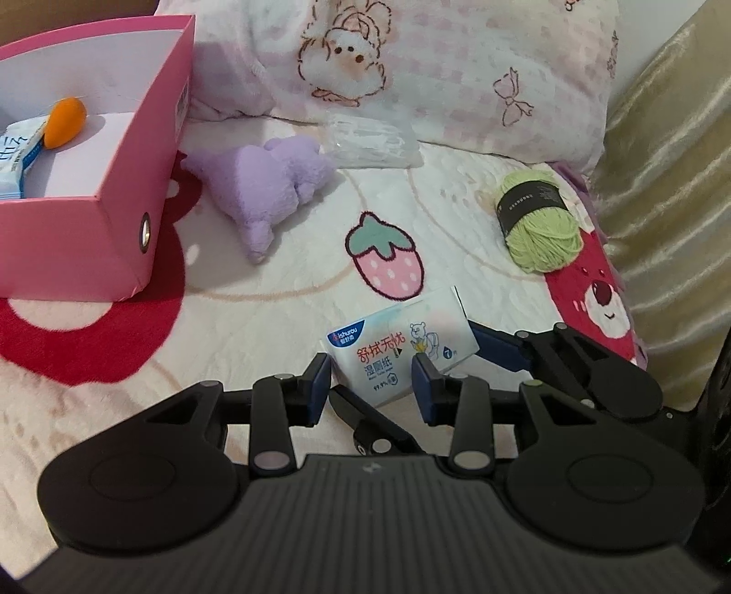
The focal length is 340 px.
Looking at this photo, what's the depth of the spot at pixel x=558, y=204?
A: 36.1 inches
B: 21.1 inches
C: 12.4 inches
Answer:
C
Estimate how far the spot at pixel x=241, y=508 lies from the spot at pixel x=558, y=204 in the physical scene.
A: 14.5 inches
B: 7.0 inches
Answer:
A
need distance the spot at pixel x=495, y=260 to the spot at pixel x=213, y=177
A: 6.6 inches
B: 11.4 inches
Answer:
B
Say the depth of the spot at pixel x=507, y=135.
A: 24.1 inches
B: 14.7 inches
C: 9.0 inches
Answer:
B
Compute the depth of the spot at pixel x=403, y=188 in camera coordinates.
A: 24.8 inches
B: 13.3 inches
Answer:
B
Identify the one closer to the camera: the spot at pixel x=241, y=508 or the spot at pixel x=213, y=177.
A: the spot at pixel x=241, y=508
B: the spot at pixel x=213, y=177
Answer:
A
Work out how far the spot at pixel x=555, y=49 is from the camera's viewpoint.
A: 25.9 inches
B: 12.5 inches
Answer:
B
camera to the spot at pixel x=495, y=260 distance pls
A: 7.5 inches
B: 13.9 inches
Answer:
B
